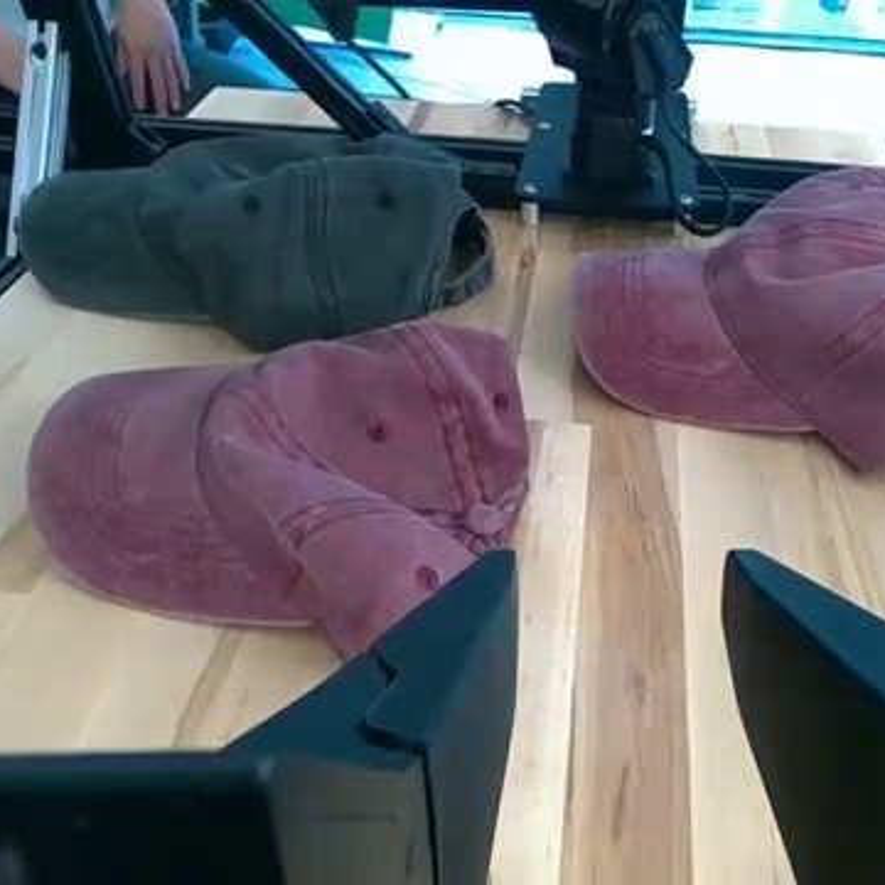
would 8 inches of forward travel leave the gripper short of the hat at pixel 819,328 yes
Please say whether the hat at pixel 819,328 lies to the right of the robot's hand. yes
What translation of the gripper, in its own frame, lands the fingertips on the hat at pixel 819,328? right 4.7 inches, down 1.2 inches and forward 11.7 inches
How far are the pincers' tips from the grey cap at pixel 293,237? around 15.0 inches
